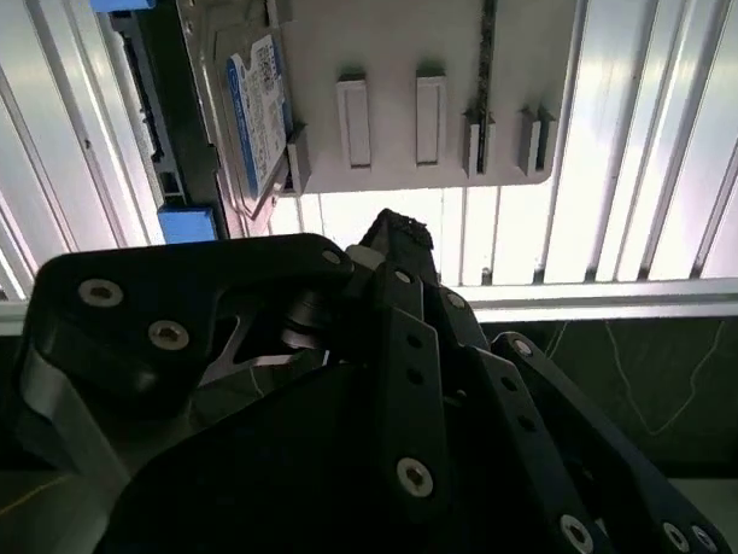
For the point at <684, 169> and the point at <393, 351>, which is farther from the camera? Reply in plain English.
It's the point at <684, 169>.
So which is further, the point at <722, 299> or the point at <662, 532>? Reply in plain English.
The more distant is the point at <722, 299>.
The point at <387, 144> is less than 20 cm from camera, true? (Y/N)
N
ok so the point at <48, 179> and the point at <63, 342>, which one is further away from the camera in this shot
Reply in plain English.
the point at <48, 179>
